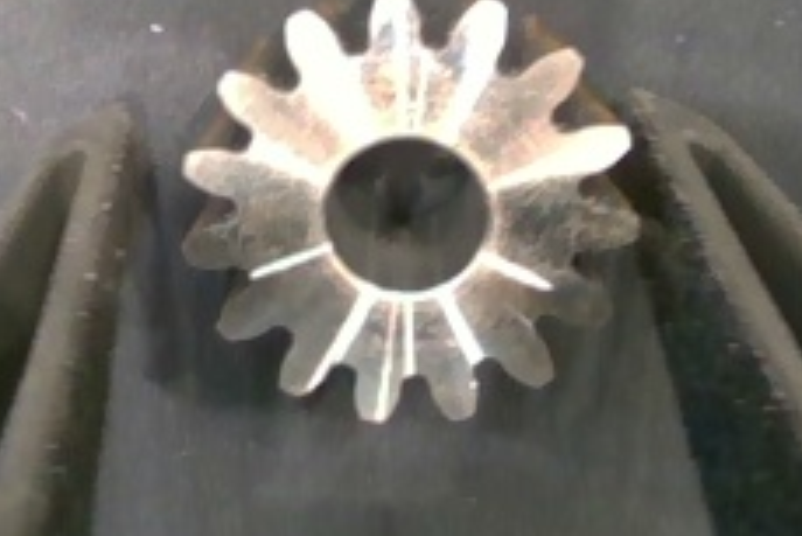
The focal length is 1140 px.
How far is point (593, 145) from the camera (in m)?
0.107
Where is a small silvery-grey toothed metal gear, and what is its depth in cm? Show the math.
Position in the image: (404, 236)
Edge pixels: (236, 203), (625, 203)
Size in pixels = 625 − 236 = 389 px
Real size ≈ 3.7 cm
Depth = focal length × real size / size in pixels = 1140 × 3.7 / 389 = 10.8 cm
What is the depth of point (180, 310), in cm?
13.6
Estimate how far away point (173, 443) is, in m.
0.141
